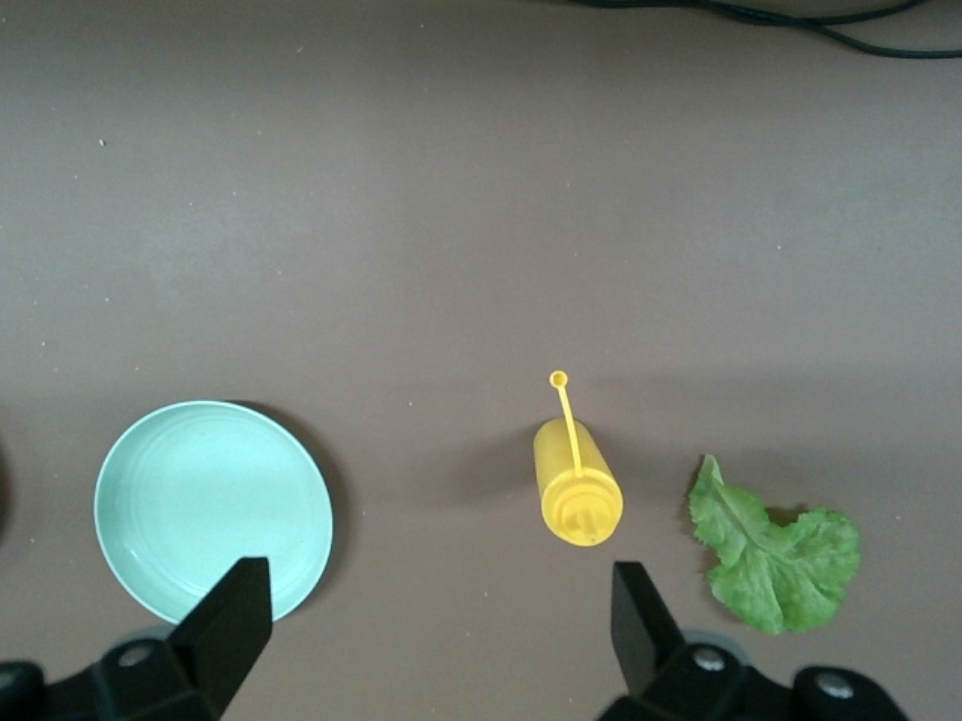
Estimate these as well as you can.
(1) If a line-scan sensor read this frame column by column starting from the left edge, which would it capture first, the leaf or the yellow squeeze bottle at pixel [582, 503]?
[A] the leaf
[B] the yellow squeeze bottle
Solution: [B]
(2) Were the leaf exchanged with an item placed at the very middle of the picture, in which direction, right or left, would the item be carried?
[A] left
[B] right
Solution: [B]
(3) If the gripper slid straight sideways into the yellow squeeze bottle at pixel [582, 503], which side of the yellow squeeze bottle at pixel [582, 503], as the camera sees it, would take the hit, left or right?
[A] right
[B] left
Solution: [B]
